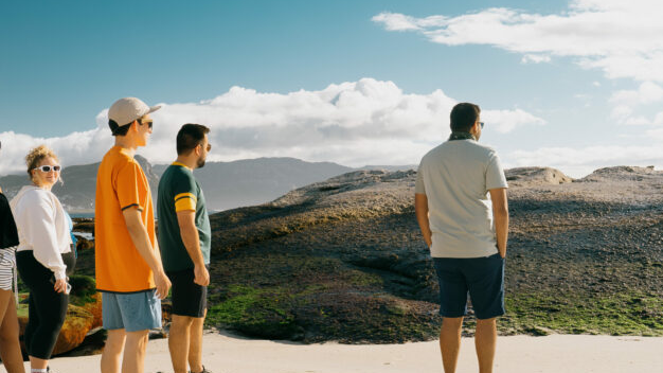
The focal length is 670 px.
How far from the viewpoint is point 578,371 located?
604cm

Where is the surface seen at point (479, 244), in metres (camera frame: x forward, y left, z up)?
(4.77, -1.06, -0.41)

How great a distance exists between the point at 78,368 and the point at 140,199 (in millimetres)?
3312

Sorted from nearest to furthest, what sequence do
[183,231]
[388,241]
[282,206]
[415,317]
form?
[183,231]
[415,317]
[388,241]
[282,206]

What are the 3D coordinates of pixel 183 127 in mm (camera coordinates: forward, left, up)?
(5178, 1139, 453)

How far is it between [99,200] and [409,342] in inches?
179

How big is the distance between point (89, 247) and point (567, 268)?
40.5 ft

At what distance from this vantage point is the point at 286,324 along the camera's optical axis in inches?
338

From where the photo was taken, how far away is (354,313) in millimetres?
8569

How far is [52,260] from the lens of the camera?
493 cm

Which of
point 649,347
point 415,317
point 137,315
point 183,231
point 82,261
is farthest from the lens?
point 82,261

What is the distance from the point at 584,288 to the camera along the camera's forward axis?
30.1ft

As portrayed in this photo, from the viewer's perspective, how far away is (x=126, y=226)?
3.91m

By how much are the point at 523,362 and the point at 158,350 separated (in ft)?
13.1

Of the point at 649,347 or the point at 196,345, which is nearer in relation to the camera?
the point at 196,345

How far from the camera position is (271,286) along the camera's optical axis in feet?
34.7

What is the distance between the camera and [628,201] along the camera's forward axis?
46.3ft

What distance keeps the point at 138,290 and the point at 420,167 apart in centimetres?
227

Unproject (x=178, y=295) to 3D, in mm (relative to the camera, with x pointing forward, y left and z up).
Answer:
(5106, 1163, -826)

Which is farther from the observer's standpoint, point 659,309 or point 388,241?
point 388,241

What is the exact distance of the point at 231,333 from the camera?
28.5 ft

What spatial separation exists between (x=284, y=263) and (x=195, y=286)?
6888 millimetres

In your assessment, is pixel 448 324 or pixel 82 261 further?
pixel 82 261
